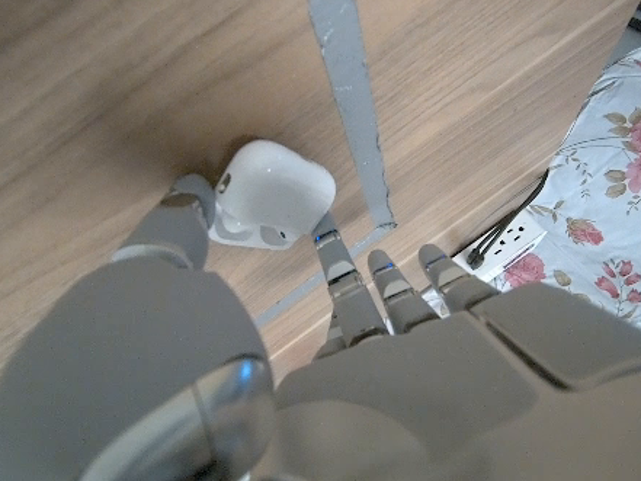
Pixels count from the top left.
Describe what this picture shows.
A grey robotic hand holds a small, glossy white case over a wood-grain surface marked with grey tape, with a power strip and floral fabric off to the right.

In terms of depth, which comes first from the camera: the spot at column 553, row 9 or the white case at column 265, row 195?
the white case at column 265, row 195

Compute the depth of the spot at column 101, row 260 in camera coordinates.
0.147 m

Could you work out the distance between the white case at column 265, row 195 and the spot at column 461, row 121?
0.154 m

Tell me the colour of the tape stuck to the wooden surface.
The tape is grey.

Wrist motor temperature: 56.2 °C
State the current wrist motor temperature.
The wrist motor temperature is 56.2 °C.

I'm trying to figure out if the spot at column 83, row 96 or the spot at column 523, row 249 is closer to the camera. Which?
the spot at column 83, row 96

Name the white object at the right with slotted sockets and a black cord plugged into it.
A power strip.

